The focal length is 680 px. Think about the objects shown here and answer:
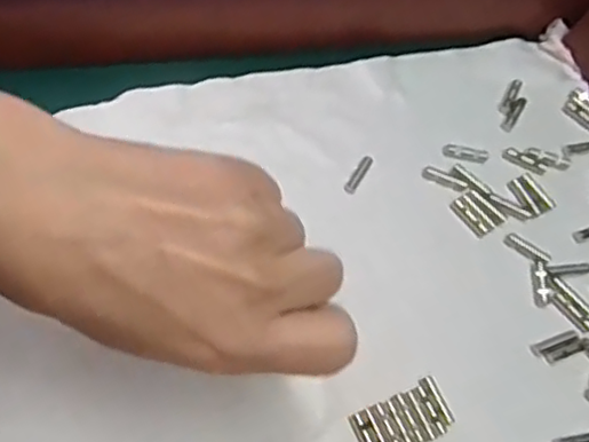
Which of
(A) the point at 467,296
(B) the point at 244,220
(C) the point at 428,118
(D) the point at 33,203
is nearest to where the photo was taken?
(D) the point at 33,203

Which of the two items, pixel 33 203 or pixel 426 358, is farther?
pixel 426 358

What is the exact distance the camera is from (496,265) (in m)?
0.332

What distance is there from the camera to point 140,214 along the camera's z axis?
0.182m

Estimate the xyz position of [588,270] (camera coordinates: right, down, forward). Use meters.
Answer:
(0.126, 0.023, 0.340)

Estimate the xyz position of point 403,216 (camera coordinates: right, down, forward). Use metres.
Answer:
(0.047, -0.001, 0.333)

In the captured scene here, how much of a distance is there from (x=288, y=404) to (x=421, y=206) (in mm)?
117

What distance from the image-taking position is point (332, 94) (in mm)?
357

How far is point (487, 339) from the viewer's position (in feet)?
1.033

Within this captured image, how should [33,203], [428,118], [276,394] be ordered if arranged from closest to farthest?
1. [33,203]
2. [276,394]
3. [428,118]

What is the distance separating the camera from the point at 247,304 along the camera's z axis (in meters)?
0.191

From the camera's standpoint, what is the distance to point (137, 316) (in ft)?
0.606

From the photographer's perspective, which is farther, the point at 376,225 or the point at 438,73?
the point at 438,73

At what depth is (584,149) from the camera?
0.373 metres

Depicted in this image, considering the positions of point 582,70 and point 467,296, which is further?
point 582,70

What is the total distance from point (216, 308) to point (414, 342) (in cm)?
13.8

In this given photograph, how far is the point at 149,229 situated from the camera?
18.2cm

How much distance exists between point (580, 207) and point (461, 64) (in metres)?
0.092

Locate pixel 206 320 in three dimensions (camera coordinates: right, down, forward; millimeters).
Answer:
(-25, 28, 188)

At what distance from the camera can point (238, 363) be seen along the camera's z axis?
0.194 meters

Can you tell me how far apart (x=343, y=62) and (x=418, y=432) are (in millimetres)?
187

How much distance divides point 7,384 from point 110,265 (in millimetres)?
115
